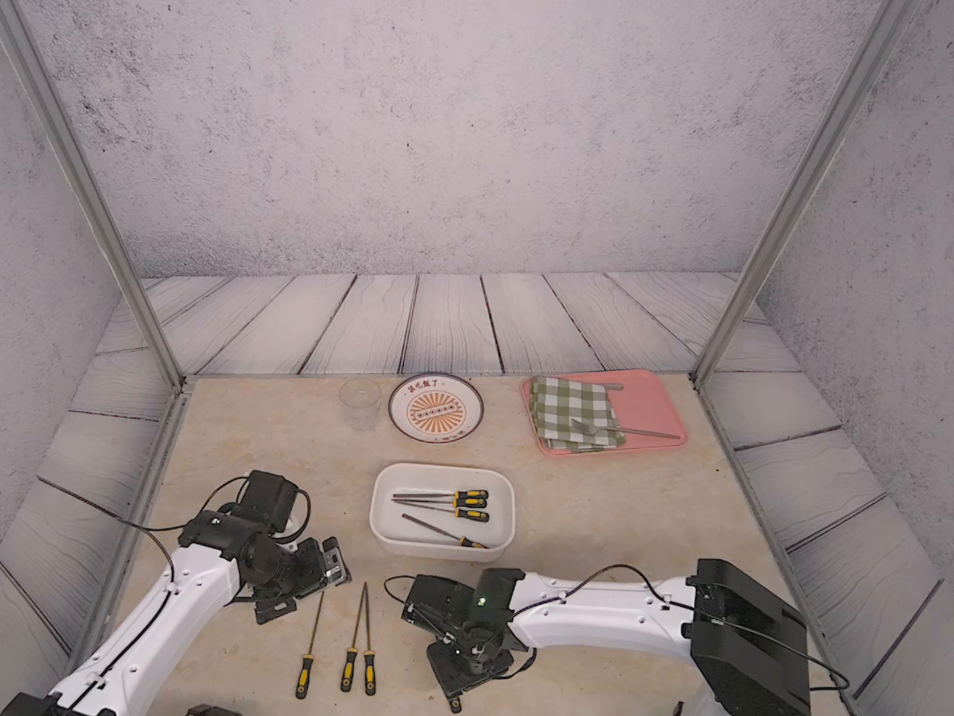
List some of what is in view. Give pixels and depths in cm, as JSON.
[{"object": "green checkered cloth", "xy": [555, 403], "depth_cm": 116.8}, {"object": "pink plastic tray", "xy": [646, 415], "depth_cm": 116.1}, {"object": "metal utensil on tray", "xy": [585, 428], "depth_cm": 112.5}, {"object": "clear plastic cup", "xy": [360, 398], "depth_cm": 114.9}, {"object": "round orange patterned plate", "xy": [434, 406], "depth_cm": 117.9}]
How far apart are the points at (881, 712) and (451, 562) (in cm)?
65.8
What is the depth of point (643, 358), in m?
1.246
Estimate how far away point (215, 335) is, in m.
1.190
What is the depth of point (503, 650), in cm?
60.2
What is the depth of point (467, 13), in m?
0.768
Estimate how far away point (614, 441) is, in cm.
110.3
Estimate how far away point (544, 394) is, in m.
1.172
